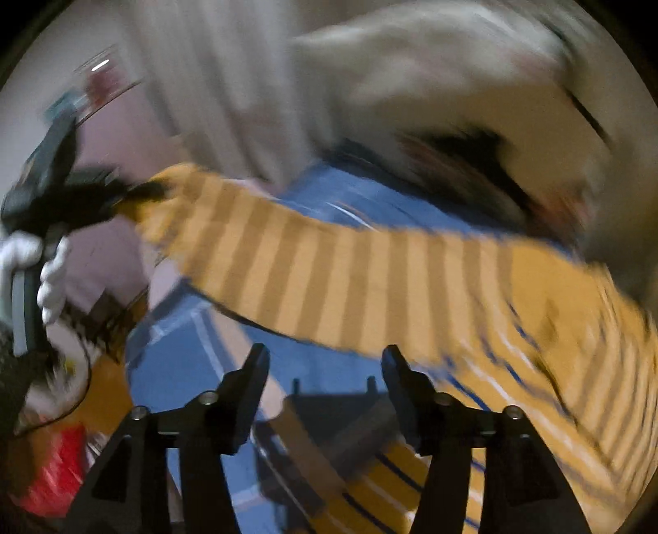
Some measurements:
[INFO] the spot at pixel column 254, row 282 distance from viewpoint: 0.242 m.
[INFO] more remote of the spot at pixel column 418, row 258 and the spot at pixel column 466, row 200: The spot at pixel column 466, row 200.
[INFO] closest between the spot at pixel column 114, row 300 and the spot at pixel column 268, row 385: The spot at pixel column 268, row 385.
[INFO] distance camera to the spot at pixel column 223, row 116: 0.615 m.
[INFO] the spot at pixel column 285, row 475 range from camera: 0.156 m.
